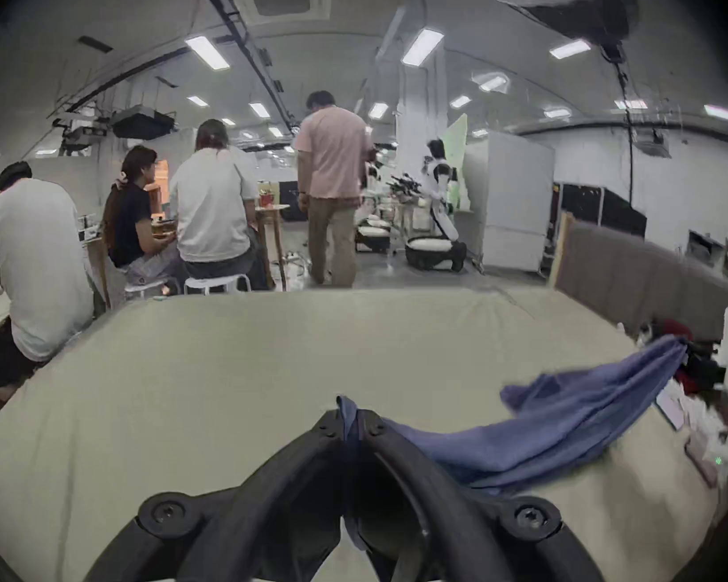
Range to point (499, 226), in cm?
Close to 278.1 cm.
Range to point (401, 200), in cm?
Close to 372.0 cm.
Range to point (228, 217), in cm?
Close to 100.5 cm.
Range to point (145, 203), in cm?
Close to 86.7 cm.
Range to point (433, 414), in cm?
Close to 37.3 cm.
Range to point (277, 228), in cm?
Close to 201.8 cm.
